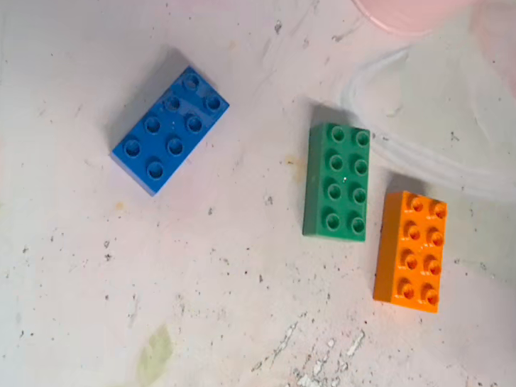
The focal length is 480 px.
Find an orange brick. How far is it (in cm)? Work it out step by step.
Location: (412, 215)
Edge pixels: (379, 247), (442, 255)
Apparent size = √((442 - 379)² + (255 - 247)²) = 64 px
True size ≈ 3.8 cm
Distance = focal length · true size / apparent size = 480 · 3.8 / 64 = 28.5 cm
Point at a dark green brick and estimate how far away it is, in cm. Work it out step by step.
Location: (336, 156)
Edge pixels: (306, 180), (367, 183)
Apparent size = √((367 - 306)² + (183 - 180)²) = 61 px
True size ≈ 3.7 cm
Distance = focal length · true size / apparent size = 480 · 3.7 / 61 = 29.1 cm
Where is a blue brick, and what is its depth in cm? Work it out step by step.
Location: (180, 118)
Edge pixels: (131, 174), (211, 87)
Apparent size = √((211 - 131)² + (174 - 87)²) = 118 px
True size ≈ 6.6 cm
Distance = focal length · true size / apparent size = 480 · 6.6 / 118 = 26.8 cm
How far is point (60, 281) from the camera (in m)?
0.260
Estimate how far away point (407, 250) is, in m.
0.292
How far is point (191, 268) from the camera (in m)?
0.279
